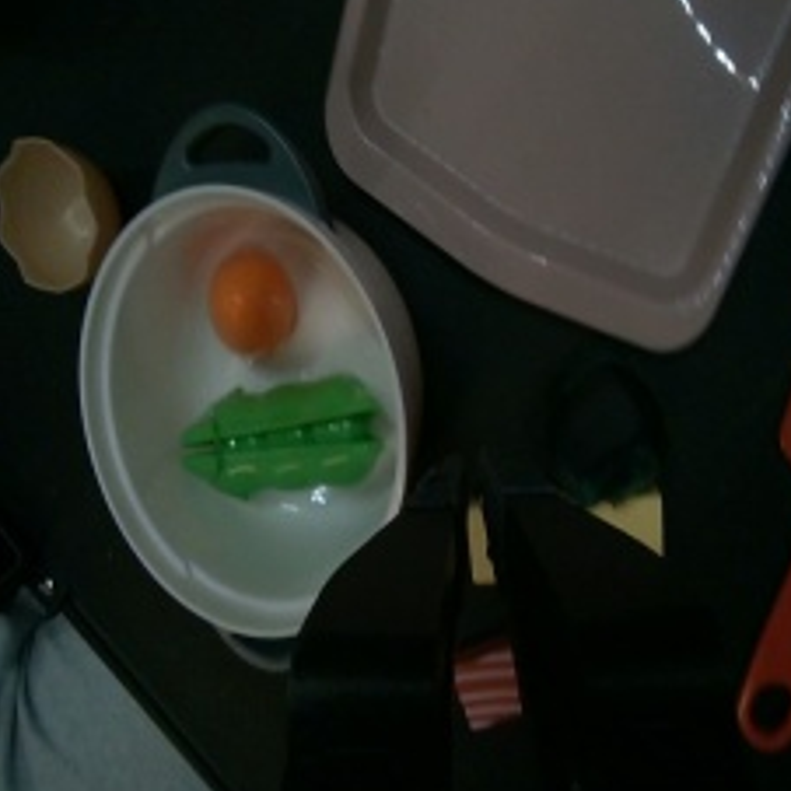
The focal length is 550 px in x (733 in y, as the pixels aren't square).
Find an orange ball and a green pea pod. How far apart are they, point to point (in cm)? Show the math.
Orange ball: pixel (250, 299), depth ~ 21.1 cm
Green pea pod: pixel (292, 435), depth ~ 21.4 cm
Difference in the image plane ~ 4.2 cm
Depth difference = 21.4 - 21.1 = 0.3 cm
Straight-line distance = sqrt(difference in the image plane**2 + depth difference**2) = sqrt(4.2**2 + 0.3**2) = 4.2 cm
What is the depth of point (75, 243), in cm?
23.3
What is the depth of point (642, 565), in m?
0.086
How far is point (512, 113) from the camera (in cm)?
20.0
